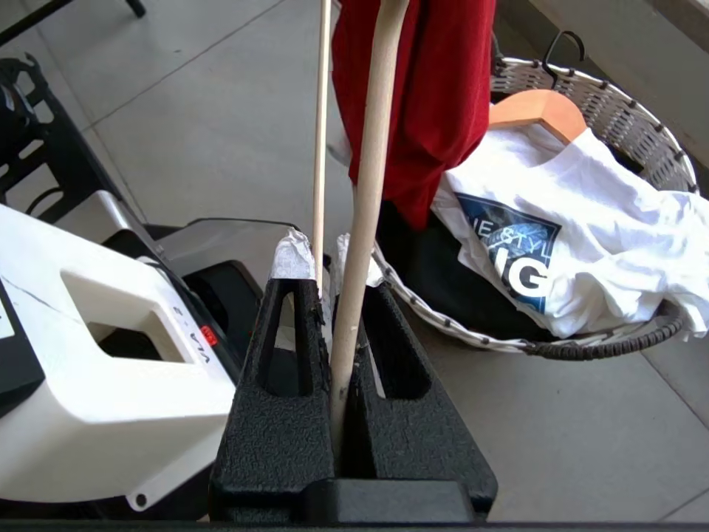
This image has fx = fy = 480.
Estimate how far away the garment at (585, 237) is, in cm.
53.8
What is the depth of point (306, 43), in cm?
104.9
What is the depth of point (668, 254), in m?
0.481
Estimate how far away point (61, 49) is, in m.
1.182
